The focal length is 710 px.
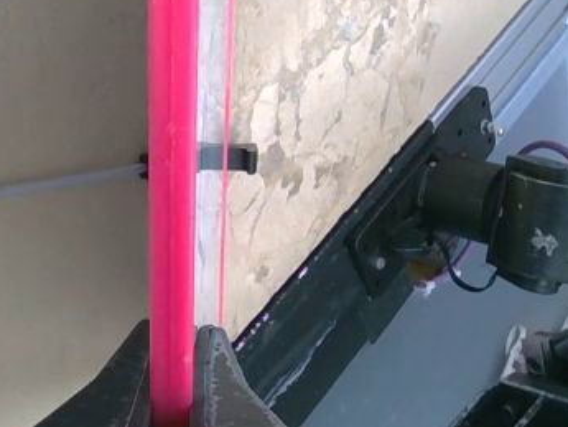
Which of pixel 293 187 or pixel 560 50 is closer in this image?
pixel 293 187

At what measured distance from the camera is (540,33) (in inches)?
27.15

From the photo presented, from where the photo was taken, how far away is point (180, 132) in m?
0.091

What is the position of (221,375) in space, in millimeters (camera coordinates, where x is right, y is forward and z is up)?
(-10, 109, -25)

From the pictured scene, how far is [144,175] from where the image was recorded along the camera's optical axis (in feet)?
1.224

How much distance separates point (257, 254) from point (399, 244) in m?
0.154

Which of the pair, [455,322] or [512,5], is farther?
[455,322]

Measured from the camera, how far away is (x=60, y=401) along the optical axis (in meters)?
0.368

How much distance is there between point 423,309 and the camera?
0.655 metres

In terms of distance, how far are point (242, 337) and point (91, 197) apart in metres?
0.167

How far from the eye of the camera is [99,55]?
337 millimetres

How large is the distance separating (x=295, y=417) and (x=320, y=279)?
4.39 inches

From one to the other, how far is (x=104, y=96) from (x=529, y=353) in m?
0.223

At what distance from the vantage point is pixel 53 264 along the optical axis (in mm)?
345

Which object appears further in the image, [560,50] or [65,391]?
[560,50]

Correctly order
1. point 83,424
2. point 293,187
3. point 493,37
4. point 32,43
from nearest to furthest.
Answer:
point 83,424 → point 32,43 → point 293,187 → point 493,37

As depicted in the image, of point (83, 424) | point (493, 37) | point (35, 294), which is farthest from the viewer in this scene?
point (493, 37)

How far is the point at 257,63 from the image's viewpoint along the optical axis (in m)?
0.422

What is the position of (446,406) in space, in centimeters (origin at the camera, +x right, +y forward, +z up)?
(16.7, 75.2, -20.1)

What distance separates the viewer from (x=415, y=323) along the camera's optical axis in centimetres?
65.2

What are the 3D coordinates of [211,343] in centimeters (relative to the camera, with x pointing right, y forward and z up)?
(-1.4, 12.8, -2.4)

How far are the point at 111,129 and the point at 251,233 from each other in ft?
0.442
